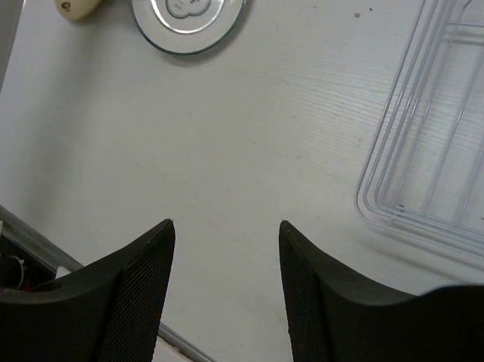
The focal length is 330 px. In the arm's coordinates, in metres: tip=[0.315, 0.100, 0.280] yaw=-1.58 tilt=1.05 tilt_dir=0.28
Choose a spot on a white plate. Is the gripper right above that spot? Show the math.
White plate: at (185, 18)
Going straight down, the gripper lands at: (338, 224)
Gap right in the image ≈ -0.205 m
Gap up in the image ≈ 0.298 m
Image right, in the arm's axes = (cos(yaw), sin(yaw)) = (cos(-1.58), sin(-1.58)) = (-0.009, -1.000)
Image up, in the arm's axes = (-sin(yaw), cos(yaw)) = (1.000, -0.009)
Move = gap right × image right + gap up × image up = -0.205 × (-0.009, -1.000) + 0.298 × (1.000, -0.009) = (0.300, 0.202) m
Goal = tip + move = (0.315, 0.100) + (0.300, 0.202) = (0.615, 0.302) m
Length of the move = √(0.300² + 0.202²) = 0.362 m
Lined up (within 0.02 m)? 0.362 ≥ 0.02, so no
